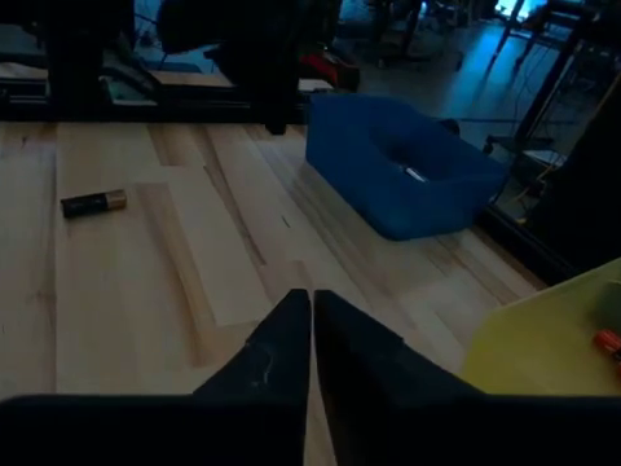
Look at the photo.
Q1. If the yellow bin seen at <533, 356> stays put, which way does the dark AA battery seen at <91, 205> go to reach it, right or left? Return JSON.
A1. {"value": "right"}

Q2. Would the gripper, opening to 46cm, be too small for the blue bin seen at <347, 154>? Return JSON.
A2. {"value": false}

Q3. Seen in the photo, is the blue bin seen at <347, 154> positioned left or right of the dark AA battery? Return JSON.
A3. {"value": "right"}

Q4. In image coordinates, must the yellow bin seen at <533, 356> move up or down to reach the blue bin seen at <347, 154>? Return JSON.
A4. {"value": "up"}

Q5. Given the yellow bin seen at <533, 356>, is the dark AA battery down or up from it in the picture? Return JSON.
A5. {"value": "up"}

